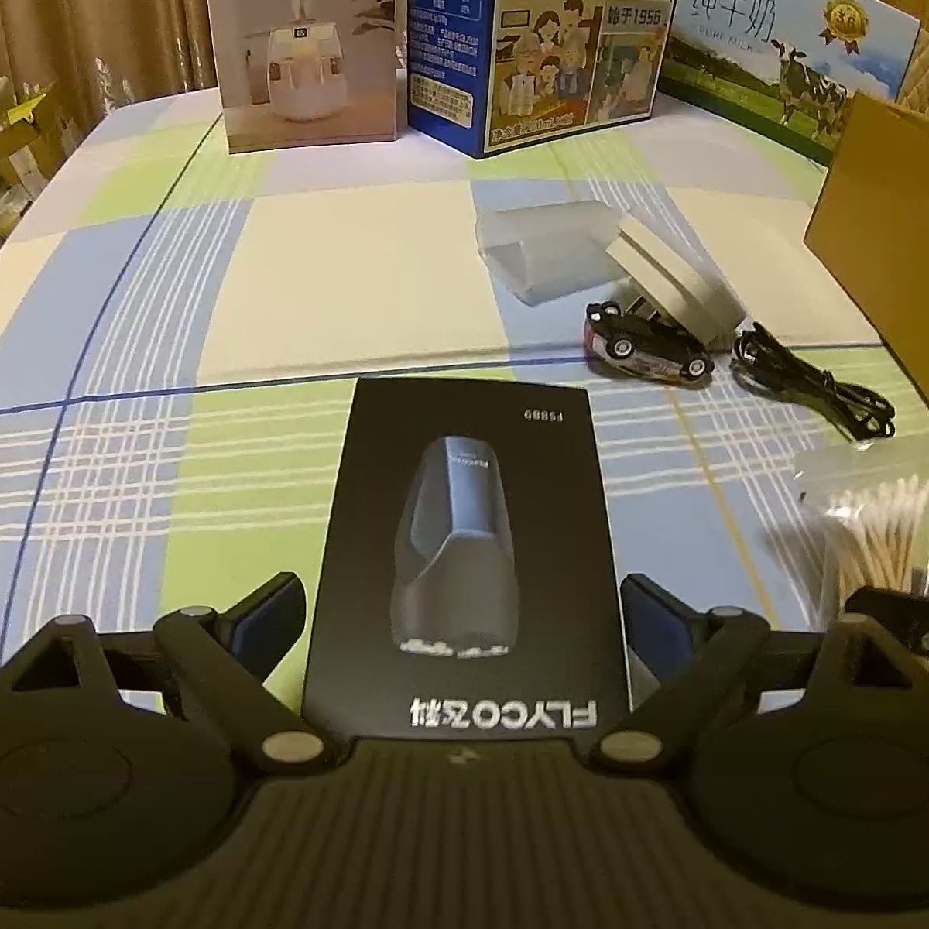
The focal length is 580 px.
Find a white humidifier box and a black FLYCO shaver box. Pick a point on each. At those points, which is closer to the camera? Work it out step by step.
White humidifier box: at (308, 85), depth ≈ 34.7 cm
Black FLYCO shaver box: at (467, 613), depth ≈ 12.9 cm
Compare the depths: 12.9 < 34.7
Closer: black FLYCO shaver box
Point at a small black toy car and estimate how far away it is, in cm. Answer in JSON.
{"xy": [648, 347], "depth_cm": 24.0}
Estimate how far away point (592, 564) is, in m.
0.139
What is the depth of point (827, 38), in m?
0.363
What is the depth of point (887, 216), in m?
0.261
